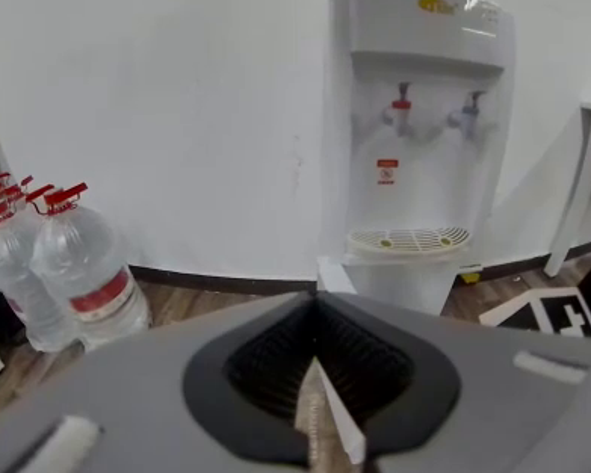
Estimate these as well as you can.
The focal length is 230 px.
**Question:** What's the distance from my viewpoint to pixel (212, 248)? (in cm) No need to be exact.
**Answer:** Around 76 cm.

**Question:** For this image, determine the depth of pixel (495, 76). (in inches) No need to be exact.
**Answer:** Roughly 8 in.

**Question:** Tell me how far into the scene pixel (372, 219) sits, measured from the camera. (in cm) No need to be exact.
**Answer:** The depth is 38 cm.

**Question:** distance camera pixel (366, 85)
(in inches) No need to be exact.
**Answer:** Roughly 10 in.

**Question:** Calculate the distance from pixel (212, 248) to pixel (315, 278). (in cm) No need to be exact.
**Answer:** I'd say 36 cm.

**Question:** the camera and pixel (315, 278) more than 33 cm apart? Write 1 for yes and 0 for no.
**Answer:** 1

